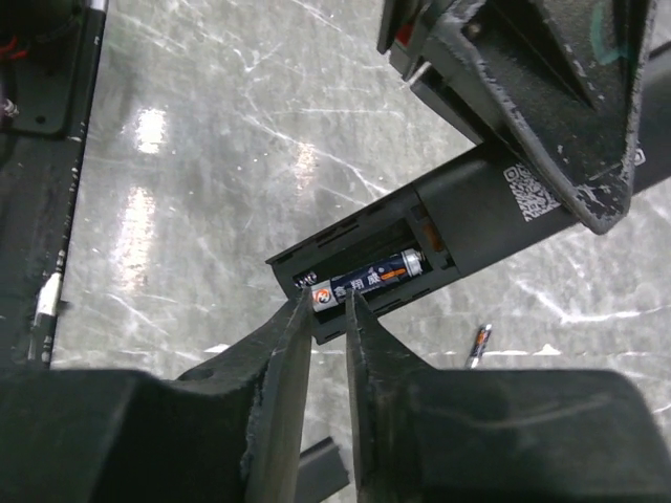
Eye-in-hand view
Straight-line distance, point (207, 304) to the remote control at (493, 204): 0.249 m.
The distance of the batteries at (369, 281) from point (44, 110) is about 0.309 m.
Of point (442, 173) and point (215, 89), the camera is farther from point (215, 89).
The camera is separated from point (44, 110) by 0.306 m.
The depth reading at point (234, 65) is 0.362 m.
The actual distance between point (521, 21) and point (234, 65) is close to 0.306 m.
